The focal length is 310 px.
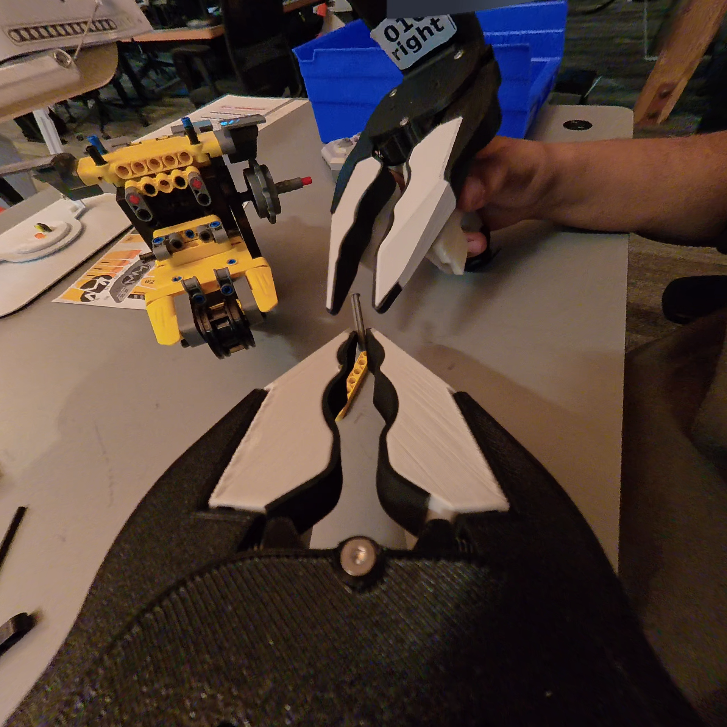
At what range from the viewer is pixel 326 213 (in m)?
0.345

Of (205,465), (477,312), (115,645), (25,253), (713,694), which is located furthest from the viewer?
(25,253)

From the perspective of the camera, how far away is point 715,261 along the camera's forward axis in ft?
4.019

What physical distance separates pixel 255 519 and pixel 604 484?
0.180 metres

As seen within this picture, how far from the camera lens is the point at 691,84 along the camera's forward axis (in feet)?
7.423

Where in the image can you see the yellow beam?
[356,375]

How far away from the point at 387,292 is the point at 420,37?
0.154m

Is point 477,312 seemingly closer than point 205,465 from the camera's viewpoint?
No

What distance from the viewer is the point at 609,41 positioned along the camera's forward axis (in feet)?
10.158

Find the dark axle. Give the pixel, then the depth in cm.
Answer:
(357, 314), 15.4 cm

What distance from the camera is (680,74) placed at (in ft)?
5.740

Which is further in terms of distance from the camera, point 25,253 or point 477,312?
point 25,253

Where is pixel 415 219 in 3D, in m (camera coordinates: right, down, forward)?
(0.024, -0.067, 0.141)

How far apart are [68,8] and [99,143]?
0.260 m

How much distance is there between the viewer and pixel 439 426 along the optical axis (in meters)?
0.083

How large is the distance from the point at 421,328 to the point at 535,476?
0.171 meters

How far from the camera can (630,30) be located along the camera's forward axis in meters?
3.212

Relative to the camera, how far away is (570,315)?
226 millimetres

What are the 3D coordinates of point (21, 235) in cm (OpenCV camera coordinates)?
(-41.3, -15.4, 36.8)
